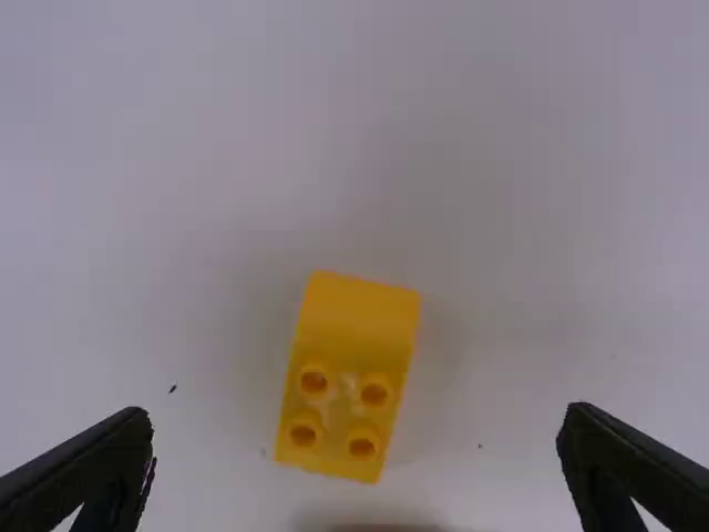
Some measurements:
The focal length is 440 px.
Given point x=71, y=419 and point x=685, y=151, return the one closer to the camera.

Point x=685, y=151 is the nearer one.

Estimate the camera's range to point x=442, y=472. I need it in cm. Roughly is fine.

Point x=442, y=472 sits about 14 centimetres away.

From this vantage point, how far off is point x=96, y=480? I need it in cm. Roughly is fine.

Somewhere near 7 centimetres.

